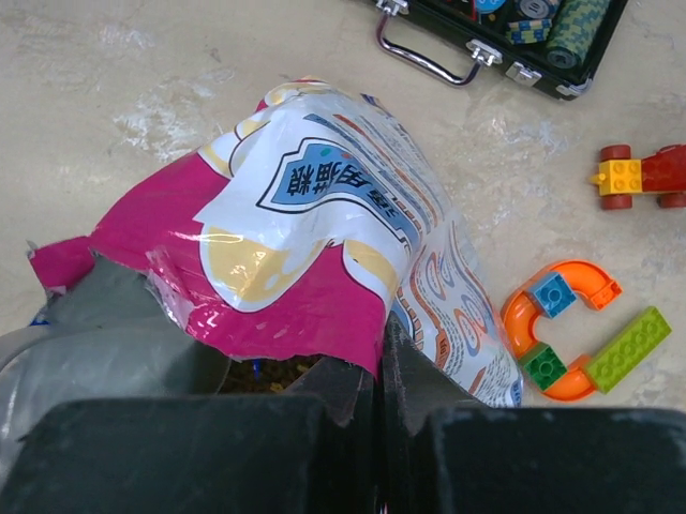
the point at (534, 261) z-depth: 17.6 inches.
estimated 3D distance, the point at (43, 130) to the point at (534, 261): 18.5 inches.
lens-to-point at (221, 180) distance: 5.0 inches.
the point at (43, 130) z distance from camera: 17.1 inches.
camera-to-point at (167, 125) distance: 17.2 inches.
the point at (586, 254) camera distance: 17.7 inches.
the point at (138, 60) depth value: 17.2 inches.
the point at (672, 60) camera depth: 17.7 inches.
